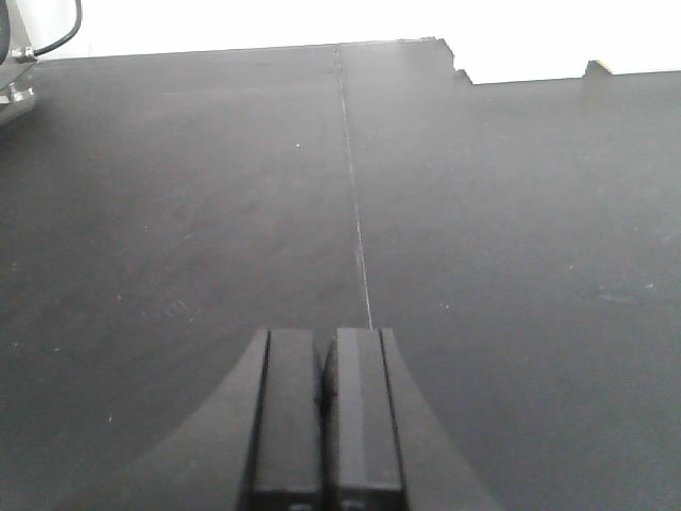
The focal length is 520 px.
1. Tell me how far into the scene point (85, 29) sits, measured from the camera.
0.763 meters
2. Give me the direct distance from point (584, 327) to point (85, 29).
0.762 meters
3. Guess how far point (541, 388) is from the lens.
0.266 meters
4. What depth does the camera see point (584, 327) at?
0.299 meters
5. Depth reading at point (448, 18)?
0.771 meters
